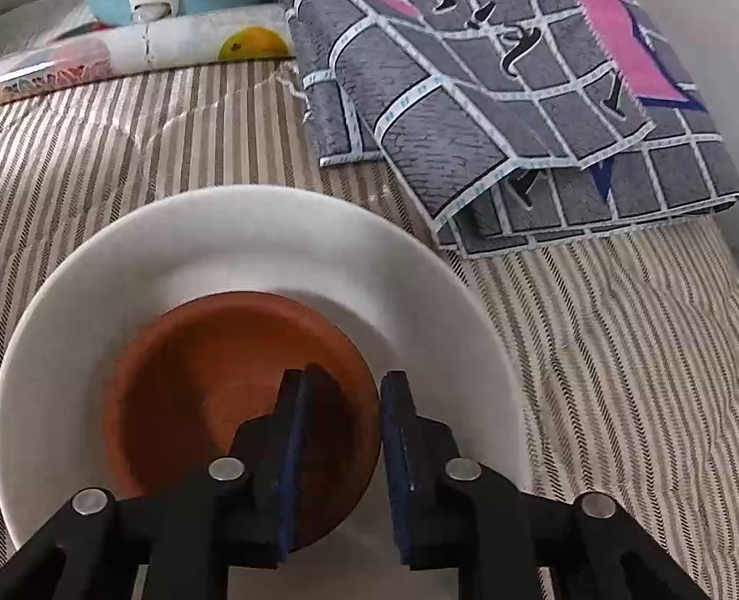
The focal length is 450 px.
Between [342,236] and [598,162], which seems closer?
[342,236]

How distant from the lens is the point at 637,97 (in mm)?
211

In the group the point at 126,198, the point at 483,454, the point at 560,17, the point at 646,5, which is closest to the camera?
the point at 483,454

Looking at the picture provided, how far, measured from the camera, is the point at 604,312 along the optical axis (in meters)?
0.190

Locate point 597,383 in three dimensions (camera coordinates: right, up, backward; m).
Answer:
(0.097, -0.037, -0.171)

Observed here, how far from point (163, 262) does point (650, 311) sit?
21.6 cm

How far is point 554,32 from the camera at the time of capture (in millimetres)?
206

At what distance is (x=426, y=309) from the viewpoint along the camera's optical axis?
0.376ft

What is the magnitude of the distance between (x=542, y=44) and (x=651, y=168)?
9.5 cm

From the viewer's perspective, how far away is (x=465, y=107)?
14.4 cm

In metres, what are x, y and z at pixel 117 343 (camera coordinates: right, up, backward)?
(-0.067, -0.013, -0.106)

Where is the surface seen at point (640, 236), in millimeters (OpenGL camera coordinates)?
(154, 33, -218)

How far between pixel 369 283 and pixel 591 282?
13.1cm

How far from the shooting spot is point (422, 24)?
18.3 cm

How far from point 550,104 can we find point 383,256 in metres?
0.153

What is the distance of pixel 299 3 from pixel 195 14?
79 mm

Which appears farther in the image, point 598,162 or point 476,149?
point 598,162

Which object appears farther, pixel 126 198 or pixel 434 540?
pixel 126 198

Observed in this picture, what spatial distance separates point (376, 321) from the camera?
123 mm

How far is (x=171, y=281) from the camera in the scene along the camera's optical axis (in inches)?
4.45

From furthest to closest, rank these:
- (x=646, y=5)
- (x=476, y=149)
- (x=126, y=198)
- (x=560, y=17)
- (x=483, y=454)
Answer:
(x=646, y=5)
(x=560, y=17)
(x=126, y=198)
(x=476, y=149)
(x=483, y=454)

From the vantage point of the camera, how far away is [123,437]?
0.325 ft

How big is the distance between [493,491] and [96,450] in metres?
0.097
